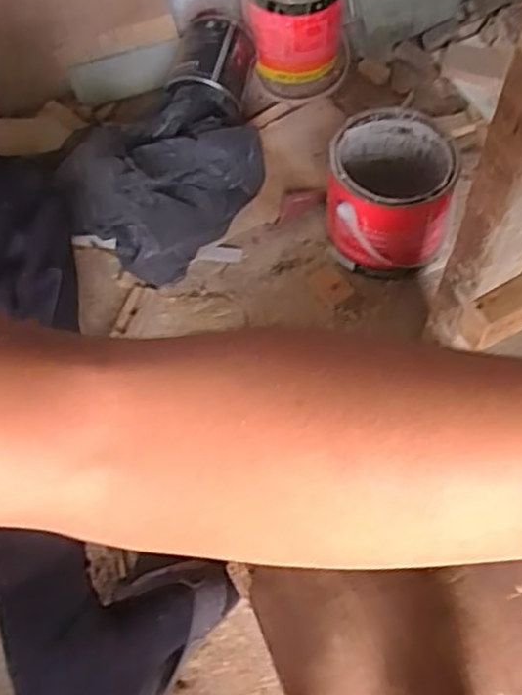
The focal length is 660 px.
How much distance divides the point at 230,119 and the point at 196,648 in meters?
0.619

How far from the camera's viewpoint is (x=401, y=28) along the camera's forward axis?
0.978 m

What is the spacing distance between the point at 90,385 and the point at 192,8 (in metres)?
0.995

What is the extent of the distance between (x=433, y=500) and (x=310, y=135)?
32.82 inches

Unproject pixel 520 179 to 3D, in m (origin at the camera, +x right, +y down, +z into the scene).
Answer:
(0.161, -0.105, 0.378)

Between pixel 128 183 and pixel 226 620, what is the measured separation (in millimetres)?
475

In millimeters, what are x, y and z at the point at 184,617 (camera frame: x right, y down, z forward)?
(-60, 229, 615)

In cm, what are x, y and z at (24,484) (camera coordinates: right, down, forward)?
(-7.0, 4.0, 21.9)

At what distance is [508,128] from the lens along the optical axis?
1.189 ft

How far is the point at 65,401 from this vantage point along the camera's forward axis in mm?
214

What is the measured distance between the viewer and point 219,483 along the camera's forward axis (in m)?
0.210

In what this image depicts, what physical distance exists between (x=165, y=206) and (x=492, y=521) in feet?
2.218

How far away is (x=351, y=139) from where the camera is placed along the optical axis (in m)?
0.776

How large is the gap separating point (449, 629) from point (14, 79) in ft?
2.830

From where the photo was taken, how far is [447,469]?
0.183 metres

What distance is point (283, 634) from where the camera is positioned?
0.480 metres

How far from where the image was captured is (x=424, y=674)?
462 millimetres

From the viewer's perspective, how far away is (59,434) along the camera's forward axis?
0.214 metres
